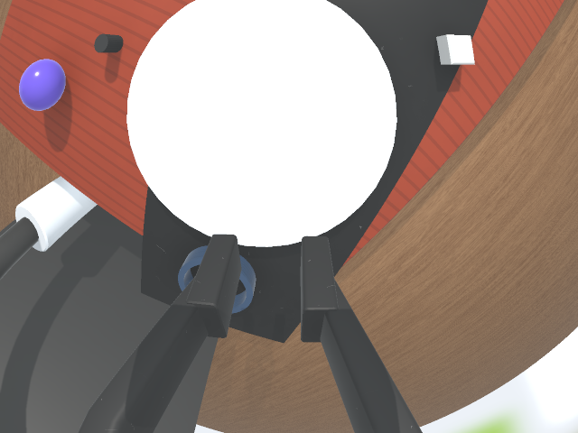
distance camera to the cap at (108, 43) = 15.8 cm.
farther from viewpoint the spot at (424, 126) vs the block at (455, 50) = The spot at (424, 126).
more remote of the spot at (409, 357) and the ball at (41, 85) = The spot at (409, 357).
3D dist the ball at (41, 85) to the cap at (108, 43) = 8.4 cm.
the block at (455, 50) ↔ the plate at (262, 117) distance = 17.5 cm.
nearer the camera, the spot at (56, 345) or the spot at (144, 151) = The spot at (144, 151).
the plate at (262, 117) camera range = 21.1 cm.
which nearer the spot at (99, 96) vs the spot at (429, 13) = The spot at (429, 13).
